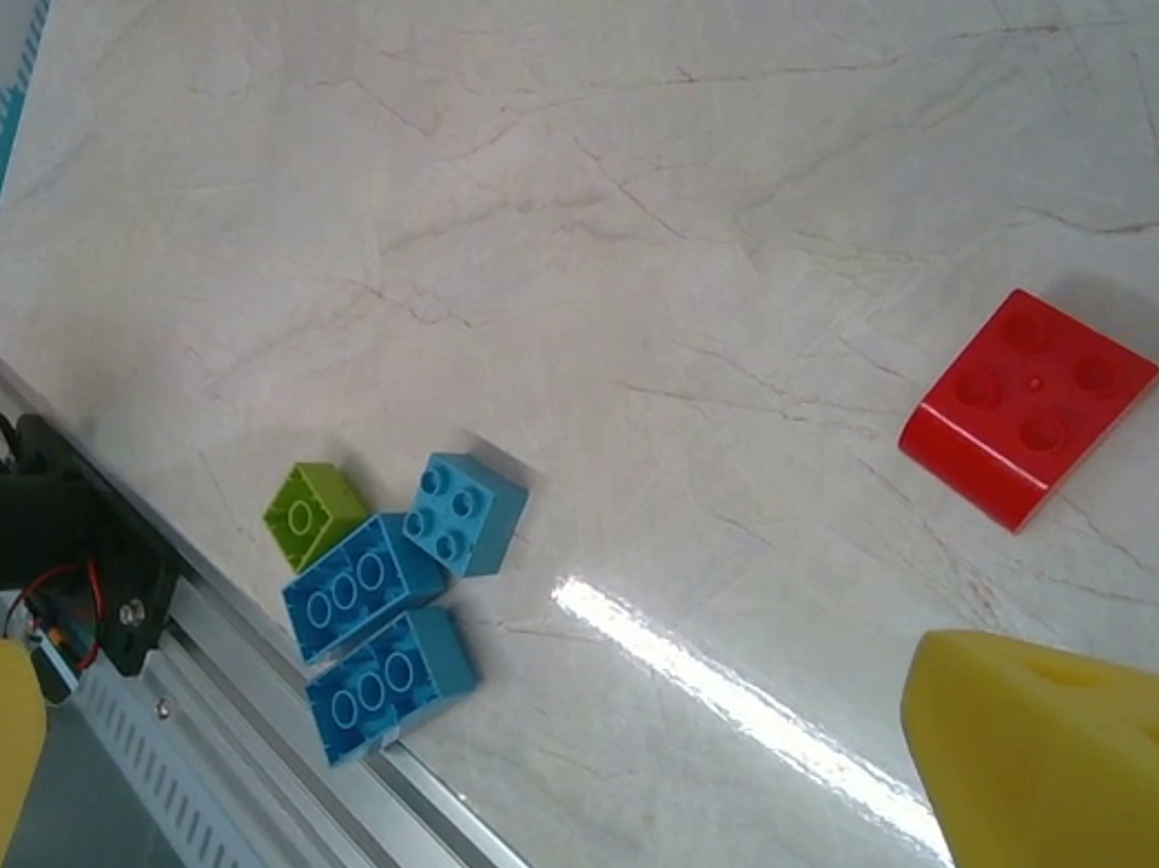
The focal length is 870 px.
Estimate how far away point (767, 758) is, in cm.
23.6
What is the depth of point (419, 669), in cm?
29.7
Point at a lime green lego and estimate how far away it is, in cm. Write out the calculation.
Pixel: (315, 510)
Edge pixels: (275, 538), (345, 480)
Apparent span = √((345 - 275)² + (538 - 480)²) = 91 px
Physical span ≈ 3.7 cm
Depth = focal length · physical span / apparent span = 870 · 3.7 / 91 = 35.4 cm
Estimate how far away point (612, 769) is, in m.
0.27
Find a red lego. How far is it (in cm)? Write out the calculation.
Pixel: (1038, 388)
Edge pixels: (956, 489), (1089, 329)
Apparent span = √((1089 - 956)² + (489 - 329)²) = 208 px
Physical span ≈ 4.5 cm
Depth = focal length · physical span / apparent span = 870 · 4.5 / 208 = 18.8 cm
